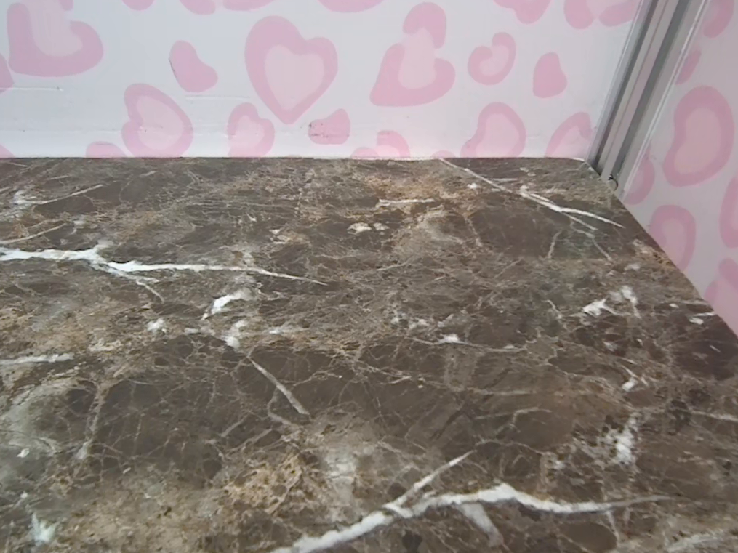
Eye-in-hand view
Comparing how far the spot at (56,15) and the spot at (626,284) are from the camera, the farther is the spot at (56,15).
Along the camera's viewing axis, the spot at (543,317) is 28.7cm out.
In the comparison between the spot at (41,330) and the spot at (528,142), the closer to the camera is the spot at (41,330).
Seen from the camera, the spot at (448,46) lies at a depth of 41.5cm.
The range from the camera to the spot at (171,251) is 31.4cm.
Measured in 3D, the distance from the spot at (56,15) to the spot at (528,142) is 39.7cm.
